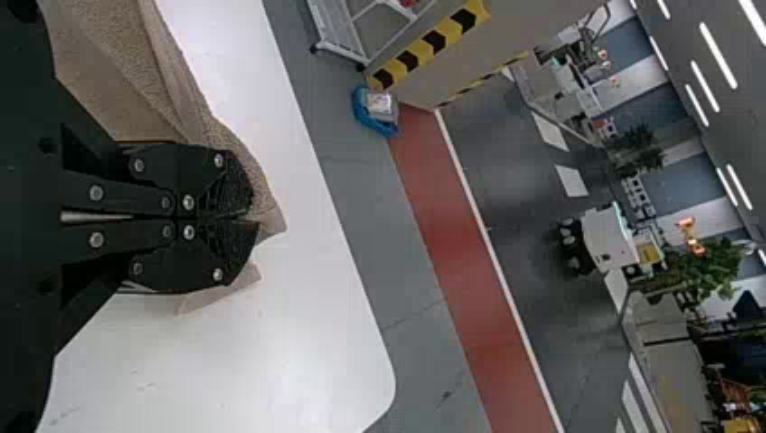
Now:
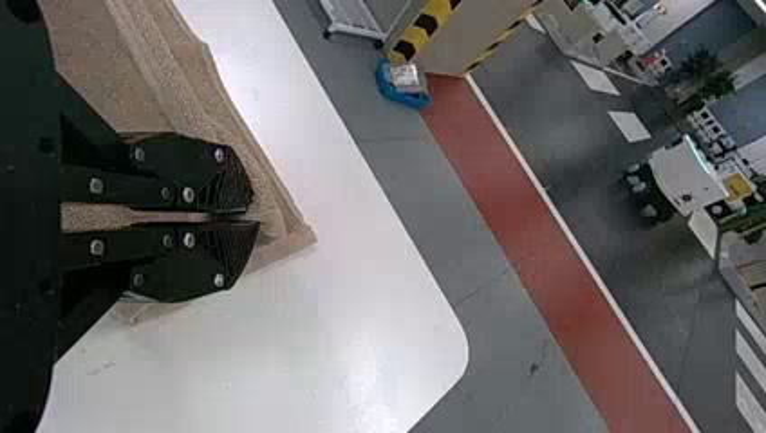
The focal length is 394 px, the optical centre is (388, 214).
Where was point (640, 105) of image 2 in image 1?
[583, 163]
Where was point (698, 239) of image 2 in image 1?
[610, 294]
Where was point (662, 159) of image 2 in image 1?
[591, 219]
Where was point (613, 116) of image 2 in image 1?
[559, 170]
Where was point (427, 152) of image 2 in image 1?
[386, 179]
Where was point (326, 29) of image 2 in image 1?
[313, 45]
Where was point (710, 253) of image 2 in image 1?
[618, 308]
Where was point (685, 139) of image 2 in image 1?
[613, 205]
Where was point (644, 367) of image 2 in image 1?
[542, 404]
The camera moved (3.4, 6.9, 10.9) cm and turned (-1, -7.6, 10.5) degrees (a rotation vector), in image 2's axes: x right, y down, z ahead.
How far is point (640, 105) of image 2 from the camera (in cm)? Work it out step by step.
Match in image 1: (583, 163)
Lens distortion: small
With the camera's turn undone = (583, 163) rotated by (1, 7.6, -10.5) degrees = (639, 109)
Shift in y = 109 − 105 = 4 px, too small to triangulate
Depth ≈ 797.4 cm
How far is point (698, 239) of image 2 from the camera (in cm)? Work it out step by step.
Match in image 1: (610, 294)
Lens distortion: small
With the camera's turn undone = (610, 294) rotated by (1, 7.6, -10.5) degrees = (696, 243)
Shift in y = 243 − 239 = 4 px, too small to triangulate
Depth ≈ 518.6 cm
